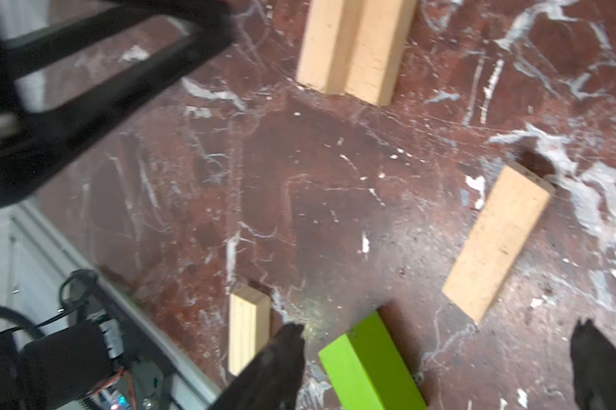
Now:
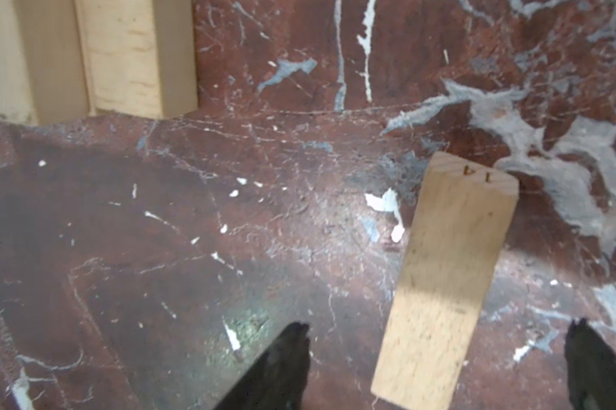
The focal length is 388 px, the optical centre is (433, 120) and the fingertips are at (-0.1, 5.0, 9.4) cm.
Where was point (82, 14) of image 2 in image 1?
[355, 46]
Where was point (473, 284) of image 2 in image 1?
[515, 238]
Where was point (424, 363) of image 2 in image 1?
[476, 280]
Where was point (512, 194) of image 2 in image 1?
[549, 195]
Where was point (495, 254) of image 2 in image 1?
[531, 223]
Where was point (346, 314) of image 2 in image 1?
[436, 245]
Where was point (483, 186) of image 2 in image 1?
[532, 182]
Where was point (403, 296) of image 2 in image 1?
[473, 239]
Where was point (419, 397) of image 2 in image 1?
[469, 302]
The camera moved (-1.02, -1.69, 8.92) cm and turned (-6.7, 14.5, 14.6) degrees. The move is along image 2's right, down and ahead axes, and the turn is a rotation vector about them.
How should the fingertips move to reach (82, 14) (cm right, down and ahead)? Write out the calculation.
In image 1: (355, 46)
Lens distortion: small
Corrected for the turn = (355, 46) rotated by (6.7, -14.5, -14.6) degrees = (217, 27)
Disparity in x = 217 - 82 = 135 px
Pixels from centre = 217 - 433 = -216 px
Depth = (focal length × move right - pixels from centre × move ahead) / disparity = (388 × (-1.02) - (-216) × 8.92) / 135 = (-395.76 - (-1926.72)) / 135 = 1530.96 / 135 = 11.3 cm
Right of the camera ≈ -10.2 cm
Down from the camera ≈ -2.9 cm
Offset = (right, down, depth) - fingertips = (-10.2, -2.9, 11.3) - (-0.1, 5.0, 9.4) = (-10.1, -7.9, 1.9) cm
Between the fingers? no
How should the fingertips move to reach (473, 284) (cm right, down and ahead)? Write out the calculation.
In image 1: (515, 238)
Lens distortion: small
Corrected for the turn = (515, 238) rotated by (6.7, -14.5, -14.6) degrees = (436, 177)
Disparity in y = 177 - 284 = -107 px
Pixels from centre = 177 - 120 = 57 px
Depth = (focal length × move down - pixels from centre × move ahead) / disparity = (388 × (-1.69) - 57 × 8.92) / (-107) = (-655.72 - 508.44) / (-107) = -1164.16 / (-107) = 10.9 cm
Right of the camera ≈ 1.1 cm
Down from the camera ≈ 4.3 cm
Offset = (right, down, depth) - fingertips = (1.1, 4.3, 10.9) - (-0.1, 5.0, 9.4) = (1.2, -0.7, 1.5) cm
Between the fingers? no
